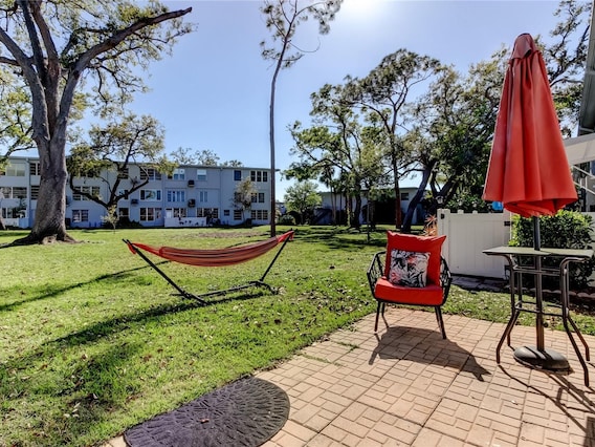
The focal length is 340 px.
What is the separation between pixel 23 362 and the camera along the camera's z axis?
2.84 metres

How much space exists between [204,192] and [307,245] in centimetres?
2534

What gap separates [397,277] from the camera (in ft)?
13.1

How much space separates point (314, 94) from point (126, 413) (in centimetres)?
2230

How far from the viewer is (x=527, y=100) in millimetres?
2851

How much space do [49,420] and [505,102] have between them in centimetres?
420

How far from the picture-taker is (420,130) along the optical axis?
18.1m

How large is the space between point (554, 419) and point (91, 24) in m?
18.4

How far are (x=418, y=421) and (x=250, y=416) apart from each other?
1062 millimetres

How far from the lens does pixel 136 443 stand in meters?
1.91

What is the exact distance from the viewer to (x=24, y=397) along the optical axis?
7.59ft

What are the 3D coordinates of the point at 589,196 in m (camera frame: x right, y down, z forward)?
(9.89, -0.91, 11.97)

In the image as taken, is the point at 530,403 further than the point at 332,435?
Yes

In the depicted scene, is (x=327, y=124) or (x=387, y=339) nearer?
(x=387, y=339)

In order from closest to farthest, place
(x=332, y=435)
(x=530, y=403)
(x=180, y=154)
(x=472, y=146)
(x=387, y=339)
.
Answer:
(x=332, y=435) < (x=530, y=403) < (x=387, y=339) < (x=472, y=146) < (x=180, y=154)

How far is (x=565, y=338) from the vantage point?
3595 mm

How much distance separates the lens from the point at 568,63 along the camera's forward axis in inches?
564

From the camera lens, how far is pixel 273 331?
375cm

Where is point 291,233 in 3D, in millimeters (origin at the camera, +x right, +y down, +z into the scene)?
(-102, 166, 5669)

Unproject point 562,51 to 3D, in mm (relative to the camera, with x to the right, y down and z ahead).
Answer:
(10828, -7027, 14413)

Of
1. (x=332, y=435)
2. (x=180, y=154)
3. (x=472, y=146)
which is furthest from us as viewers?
(x=180, y=154)

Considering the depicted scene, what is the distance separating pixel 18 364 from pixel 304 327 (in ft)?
8.82

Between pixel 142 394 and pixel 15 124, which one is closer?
pixel 142 394
